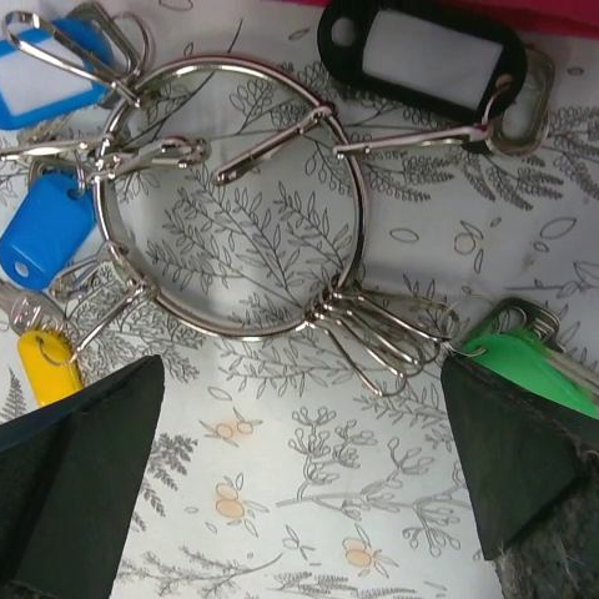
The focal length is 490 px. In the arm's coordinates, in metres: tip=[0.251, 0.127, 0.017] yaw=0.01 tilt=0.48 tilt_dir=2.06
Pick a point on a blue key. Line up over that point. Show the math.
Blue key: pixel (50, 225)
Going straight down, the gripper lands at: (313, 345)
Offset right in the image ≈ -0.086 m
Offset up in the image ≈ 0.038 m
Image right, in the arm's axes = (cos(yaw), sin(yaw)) = (cos(0.01), sin(0.01)) = (1.000, 0.010)
Image up, in the arm's axes = (-sin(yaw), cos(yaw)) = (-0.010, 1.000)
Move = offset right × image right + offset up × image up = -0.086 × (1.000, 0.010) + 0.038 × (-0.010, 1.000) = (-0.086, 0.037) m
Goal = tip + move = (0.251, 0.127) + (-0.086, 0.037) = (0.165, 0.164) m
Length of the move = √((-0.086)² + 0.037²) = 0.094 m
Lined up before the move (within 0.02 m)? 0.094 ≥ 0.02, so no
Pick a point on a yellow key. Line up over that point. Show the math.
Yellow key: pixel (54, 383)
Going straight down, the gripper lands at: (313, 345)
Offset right in the image ≈ -0.103 m
Offset up in the image ≈ -0.028 m
Image right, in the arm's axes = (cos(yaw), sin(yaw)) = (cos(0.01), sin(0.01)) = (1.000, 0.010)
Image up, in the arm's axes = (-sin(yaw), cos(yaw)) = (-0.010, 1.000)
Move = offset right × image right + offset up × image up = -0.103 × (1.000, 0.010) + (-0.028) × (-0.010, 1.000) = (-0.103, -0.029) m
Goal = tip + move = (0.251, 0.127) + (-0.103, -0.029) = (0.148, 0.098) m
Length of the move = √((-0.103)² + (-0.029)²) = 0.107 m
Lined up before the move (within 0.02 m)? 0.107 ≥ 0.02, so no
